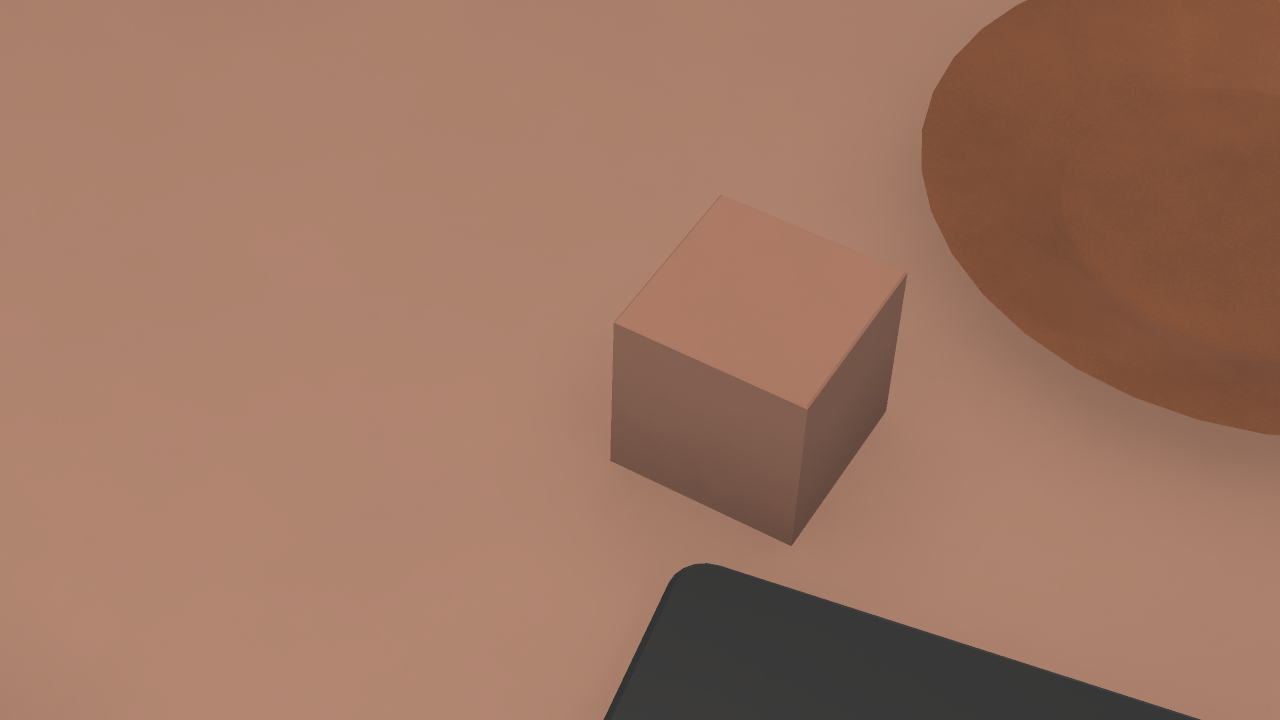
what's the real distance the block at (754, 367) to point (634, 680)
Report lengths in inches. Roughly is fine. 3
Estimate the distance from the camera to the block at (754, 367). Report lengths in inches. Roughly is fine. 21
Need depth of point (681, 488) from the camera. Report lengths in inches. Roughly is fine. 23
What's the range from the camera to point (1203, 198)? Report lengths in inches. Roughly is fine. 25
Please compare point (634, 680) and point (996, 55) and say which is nearer to the camera. point (634, 680)
Report the depth value at point (320, 647). Report lengths in inches. Roughly is fine. 21
What's the distance from my viewpoint to point (875, 397)? Report lengths in inches. Roughly is fine. 23
Depth to point (657, 222), please. Report lengths in inches. Roughly is fine. 25
